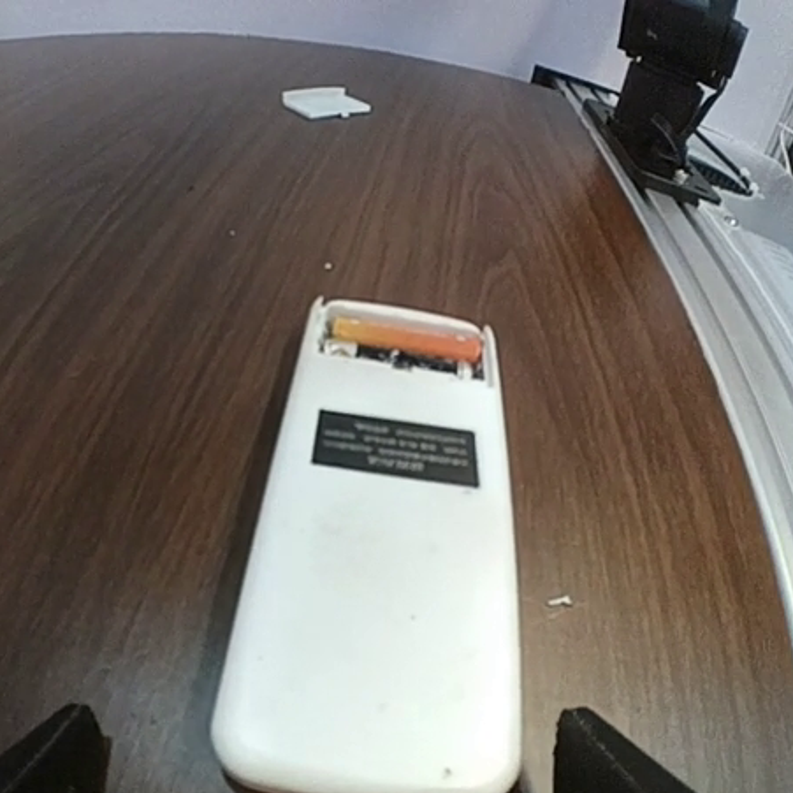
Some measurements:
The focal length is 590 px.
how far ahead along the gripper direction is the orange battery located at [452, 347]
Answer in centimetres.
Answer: around 9.7 cm
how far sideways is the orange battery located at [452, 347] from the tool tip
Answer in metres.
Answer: 0.035 m to the right
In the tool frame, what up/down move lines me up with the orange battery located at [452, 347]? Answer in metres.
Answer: 0.043 m up
